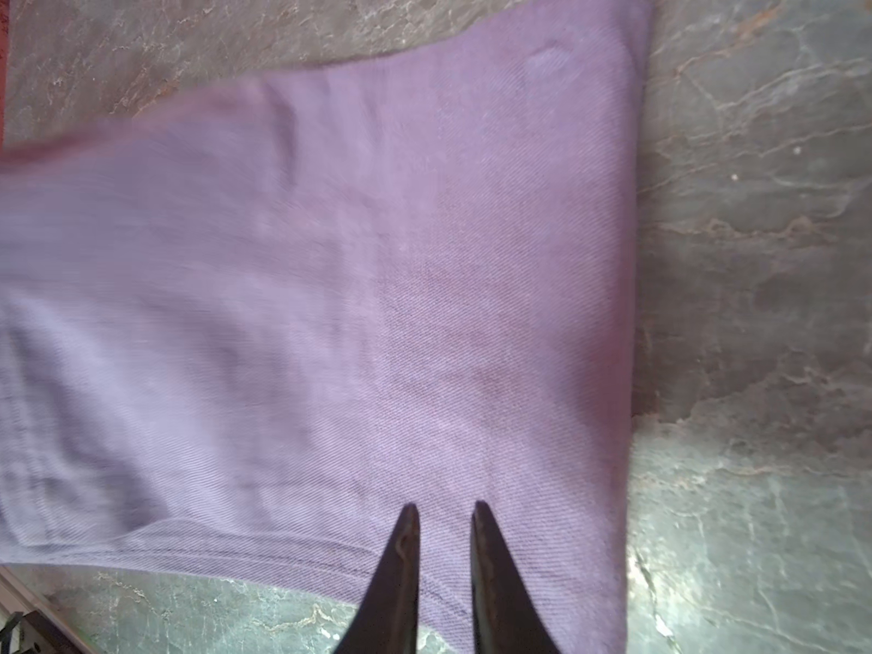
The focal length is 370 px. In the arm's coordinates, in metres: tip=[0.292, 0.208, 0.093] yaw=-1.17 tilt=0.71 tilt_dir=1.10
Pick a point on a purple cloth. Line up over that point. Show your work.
Purple cloth: pixel (291, 316)
Going straight down, the gripper lands at: (523, 447)
Error right in the picture ≈ -0.095 m
Error up in the picture ≈ 0.056 m
Picture right, in the arm's axes = (cos(yaw), sin(yaw)) = (cos(-1.17), sin(-1.17)) = (0.390, -0.921)
Picture up, in the arm's axes = (-sin(yaw), cos(yaw)) = (0.921, 0.390)
Move = error right × picture right + error up × picture up = -0.095 × (0.390, -0.921) + 0.056 × (0.921, 0.390) = (0.015, 0.109) m
New position = tip + move = (0.292, 0.208) + (0.015, 0.109) = (0.307, 0.317) m
Length of the move = √(0.015² + 0.109²) = 0.110 m
Lined up already (within 0.02 m)? 0.110 ≥ 0.02, so no
